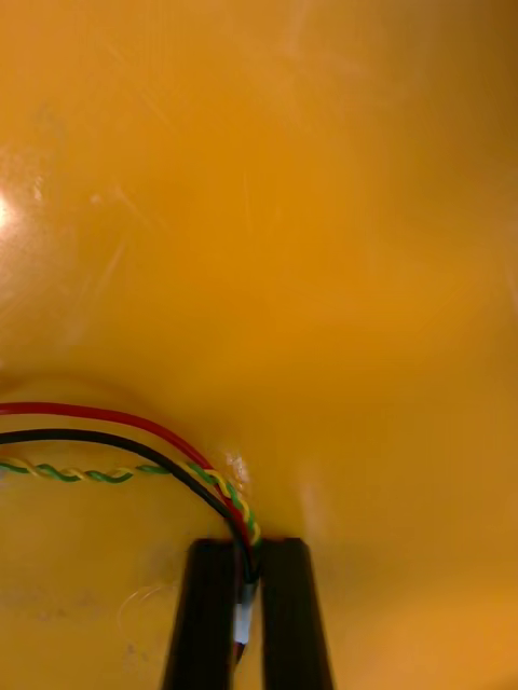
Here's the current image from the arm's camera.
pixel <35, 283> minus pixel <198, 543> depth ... -27 millimetres
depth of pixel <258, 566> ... 98 millimetres
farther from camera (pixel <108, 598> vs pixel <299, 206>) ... pixel <108, 598>
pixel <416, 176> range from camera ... 68 millimetres
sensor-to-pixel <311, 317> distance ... 77 millimetres
